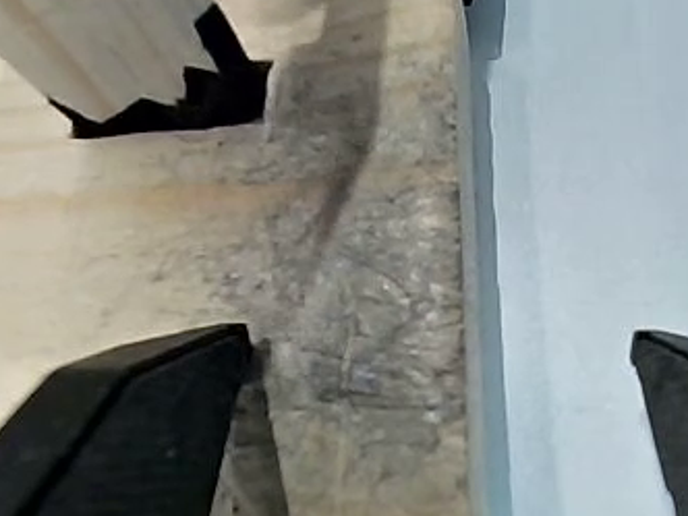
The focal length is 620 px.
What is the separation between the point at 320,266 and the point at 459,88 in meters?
0.039

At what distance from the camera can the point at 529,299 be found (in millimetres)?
115

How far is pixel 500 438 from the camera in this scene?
0.104m

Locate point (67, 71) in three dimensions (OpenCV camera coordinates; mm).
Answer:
(-46, -31, 118)

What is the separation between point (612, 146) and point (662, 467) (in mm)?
66

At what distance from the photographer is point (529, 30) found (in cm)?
14.6

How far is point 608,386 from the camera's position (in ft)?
0.334

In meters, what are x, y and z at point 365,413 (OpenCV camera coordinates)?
(0.003, 0.022, 0.086)

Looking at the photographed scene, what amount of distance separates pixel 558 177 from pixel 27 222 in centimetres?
9.9

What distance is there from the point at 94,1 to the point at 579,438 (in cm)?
10.5

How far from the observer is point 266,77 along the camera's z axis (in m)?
0.120

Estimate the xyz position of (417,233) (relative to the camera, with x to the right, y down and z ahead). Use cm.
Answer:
(1.1, -0.4, 9.6)

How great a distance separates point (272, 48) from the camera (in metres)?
0.123

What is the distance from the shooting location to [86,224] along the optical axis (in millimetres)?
116

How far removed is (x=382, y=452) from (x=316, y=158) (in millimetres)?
51

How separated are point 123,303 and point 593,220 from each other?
3.39 inches

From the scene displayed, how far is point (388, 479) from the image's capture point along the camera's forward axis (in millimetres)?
81

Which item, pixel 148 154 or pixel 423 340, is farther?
pixel 148 154

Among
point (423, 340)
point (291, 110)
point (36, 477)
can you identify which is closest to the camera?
point (36, 477)

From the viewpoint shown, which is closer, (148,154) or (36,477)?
(36,477)

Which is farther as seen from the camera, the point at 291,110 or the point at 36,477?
the point at 291,110

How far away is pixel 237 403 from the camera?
3.69 inches

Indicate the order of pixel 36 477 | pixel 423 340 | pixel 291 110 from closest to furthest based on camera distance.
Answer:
pixel 36 477
pixel 423 340
pixel 291 110
